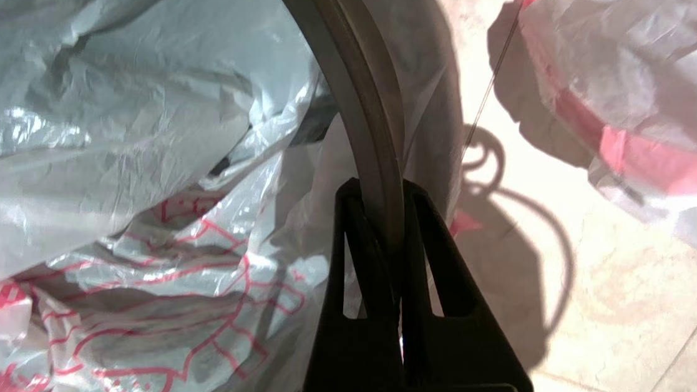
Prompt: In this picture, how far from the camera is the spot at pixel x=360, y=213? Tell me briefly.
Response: The spot at pixel x=360, y=213 appears at a camera distance of 10cm.

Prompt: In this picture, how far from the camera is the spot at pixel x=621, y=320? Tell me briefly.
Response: The spot at pixel x=621, y=320 appears at a camera distance of 41cm.

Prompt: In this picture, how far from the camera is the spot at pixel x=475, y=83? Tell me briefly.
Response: The spot at pixel x=475, y=83 appears at a camera distance of 36cm.

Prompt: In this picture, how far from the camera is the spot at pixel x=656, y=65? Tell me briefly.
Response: The spot at pixel x=656, y=65 appears at a camera distance of 15cm.

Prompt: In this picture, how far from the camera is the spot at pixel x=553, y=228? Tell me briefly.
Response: The spot at pixel x=553, y=228 appears at a camera distance of 39cm.

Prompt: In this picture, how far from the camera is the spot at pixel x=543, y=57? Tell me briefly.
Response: The spot at pixel x=543, y=57 appears at a camera distance of 24cm.

